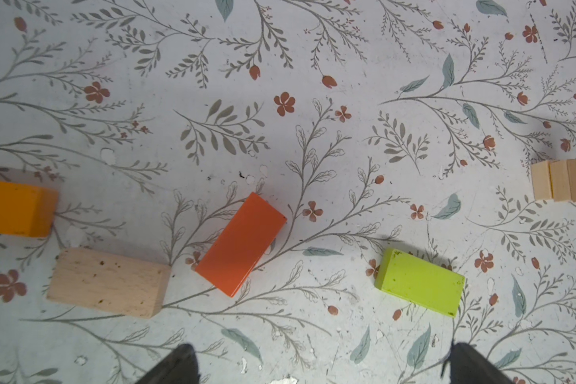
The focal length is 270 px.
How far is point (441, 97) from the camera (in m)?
0.23
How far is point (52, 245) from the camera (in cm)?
17.3
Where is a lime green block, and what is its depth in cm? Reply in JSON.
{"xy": [422, 282], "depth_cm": 19.4}
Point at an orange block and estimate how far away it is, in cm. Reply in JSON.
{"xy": [228, 262], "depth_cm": 17.5}
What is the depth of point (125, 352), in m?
0.17
